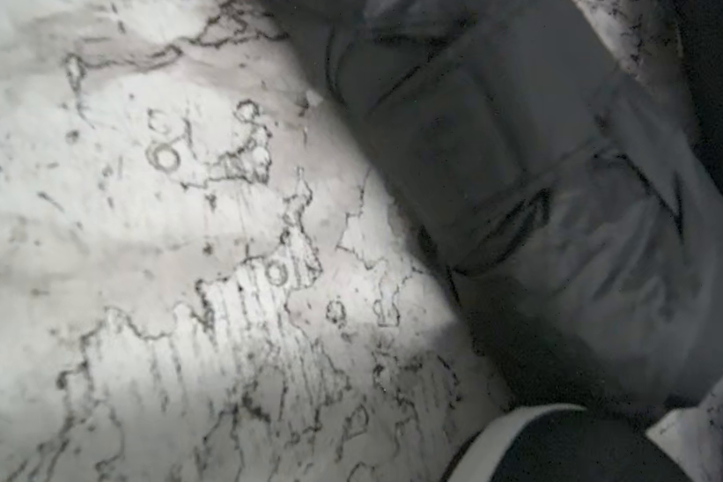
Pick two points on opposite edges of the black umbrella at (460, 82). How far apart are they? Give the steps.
Real span ≈ 5.3 cm
Endpoints: (360, 140), (581, 14)
Apparent span = √((581 − 360)² + (140 − 14)²) = 254 px
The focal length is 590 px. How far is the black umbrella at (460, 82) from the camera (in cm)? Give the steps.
Distance = focal length × real span ÷ apparent span = 590 × 5.3 ÷ 254 = 12.3 cm
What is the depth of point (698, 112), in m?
0.227
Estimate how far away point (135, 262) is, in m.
0.108
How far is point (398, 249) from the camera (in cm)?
14.3
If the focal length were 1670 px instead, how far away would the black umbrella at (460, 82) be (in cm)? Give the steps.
Distance = focal length × real span ÷ apparent span = 1670 × 5.3 ÷ 254 = 34.8 cm
